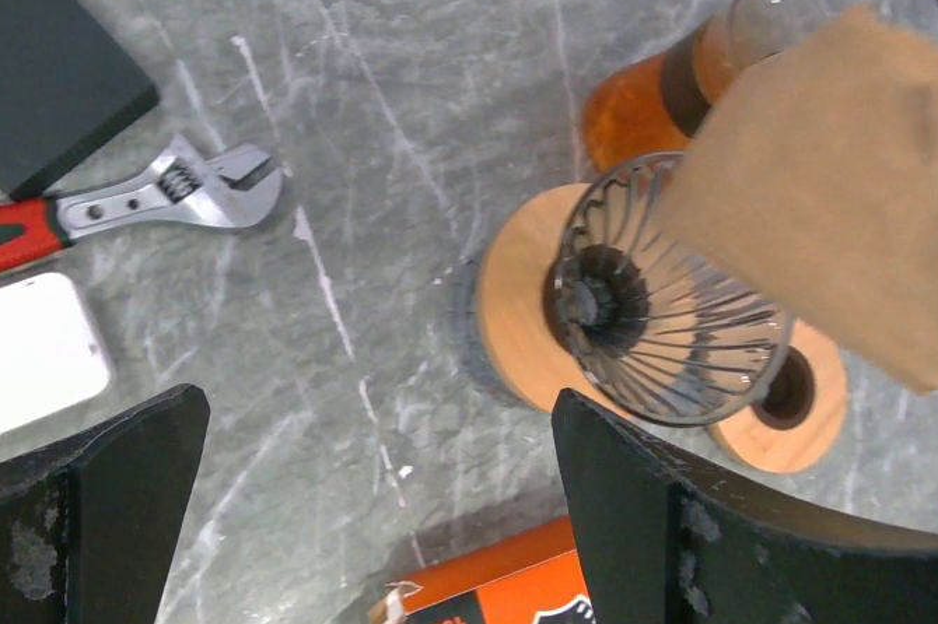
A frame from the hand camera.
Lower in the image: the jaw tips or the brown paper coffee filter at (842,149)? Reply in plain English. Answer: The jaw tips are lower in the image.
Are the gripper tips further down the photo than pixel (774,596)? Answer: No.
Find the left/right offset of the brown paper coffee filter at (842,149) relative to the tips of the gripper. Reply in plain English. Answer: Roughly 13.5 cm right for the brown paper coffee filter at (842,149).
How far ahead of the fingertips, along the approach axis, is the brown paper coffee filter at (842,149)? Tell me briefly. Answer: Estimated 7.3 cm.
